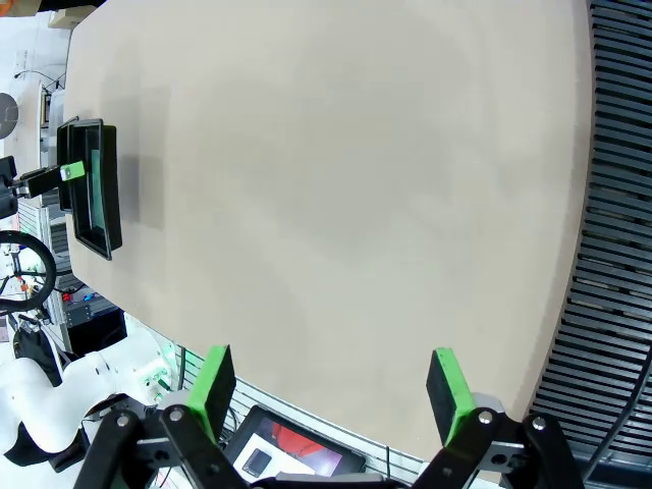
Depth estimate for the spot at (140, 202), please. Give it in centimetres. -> Approx. 49.2 centimetres
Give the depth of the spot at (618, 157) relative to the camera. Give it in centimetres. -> Approx. 17.3 centimetres
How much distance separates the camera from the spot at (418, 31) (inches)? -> Approx. 9.6 inches
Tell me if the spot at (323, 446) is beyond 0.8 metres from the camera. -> No
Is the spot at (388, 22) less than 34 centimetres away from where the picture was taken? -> Yes
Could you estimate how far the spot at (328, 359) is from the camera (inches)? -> Approx. 14.1 inches
